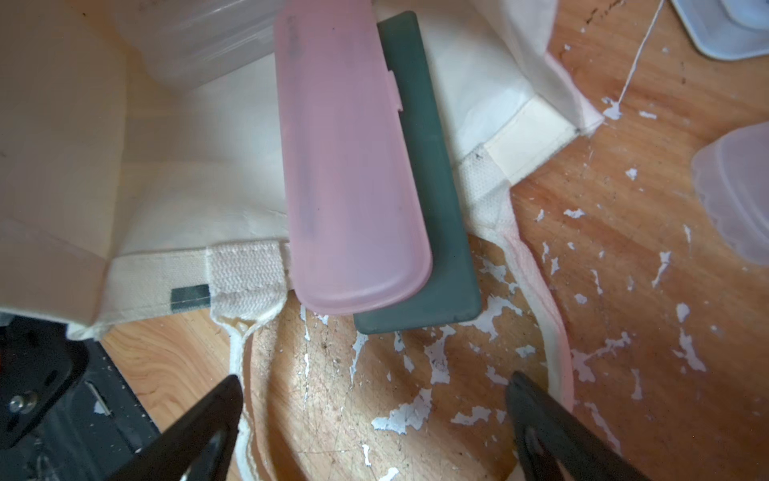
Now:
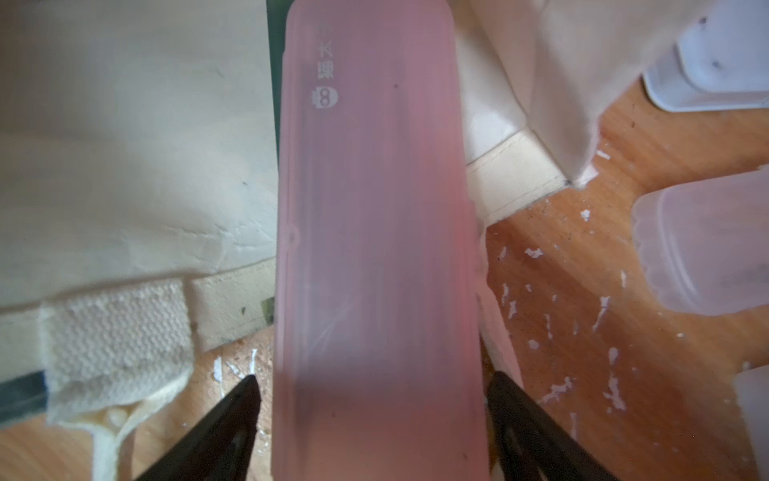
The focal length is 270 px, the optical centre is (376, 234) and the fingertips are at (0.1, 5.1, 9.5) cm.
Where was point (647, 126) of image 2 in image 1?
[702, 80]
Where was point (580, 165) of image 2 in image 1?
[574, 107]
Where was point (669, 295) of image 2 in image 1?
[751, 246]
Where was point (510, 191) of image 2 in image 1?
[529, 151]
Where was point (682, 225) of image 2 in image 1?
[751, 170]
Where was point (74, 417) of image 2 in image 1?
[221, 318]
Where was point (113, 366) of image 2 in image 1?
[241, 287]
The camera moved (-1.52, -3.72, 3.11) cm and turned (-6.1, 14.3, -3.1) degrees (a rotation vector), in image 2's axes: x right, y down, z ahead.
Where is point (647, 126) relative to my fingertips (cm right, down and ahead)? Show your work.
Match in image 1: (702, 80)
Lens distortion: small
With the camera's turn undone = (702, 80) rotated by (6.1, -14.3, 3.1) degrees = (591, 93)
Parallax in x = 591 - 647 = -56 px
Pixels from centre = 591 - 376 = 215 px
Depth = (focal length * move right - pixels from centre * move ahead) / parallax = (270 * (-1.52) - 215 * 3.11) / (-56) = (-410.4 - 668.65) / (-56) = -1079.05 / (-56) = 19.3 cm
Right of the camera: about 19.5 cm
Down from the camera: about -7.2 cm
Offset = (right, down, depth) - fingertips = (19.5, -7.2, 19.3) - (0.1, 5.1, 9.5) = (19.4, -12.3, 9.8) cm
Between the fingers? no
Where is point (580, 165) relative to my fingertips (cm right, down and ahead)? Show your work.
Match in image 1: (574, 107)
Lens distortion: small
With the camera's turn undone = (574, 107) rotated by (6.1, -14.3, 3.1) degrees = (498, 99)
Parallax in x = 498 - 580 = -82 px
Pixels from centre = 498 - 376 = 122 px
Depth = (focal length * move right - pixels from centre * move ahead) / parallax = (270 * (-1.52) - 122 * 3.11) / (-82) = (-410.4 - 379.42) / (-82) = -789.82 / (-82) = 9.6 cm
Right of the camera: about 7.3 cm
Down from the camera: about -2.3 cm
Offset = (right, down, depth) - fingertips = (7.3, -2.3, 9.6) - (0.1, 5.1, 9.5) = (7.2, -7.4, 0.1) cm
Between the fingers? no
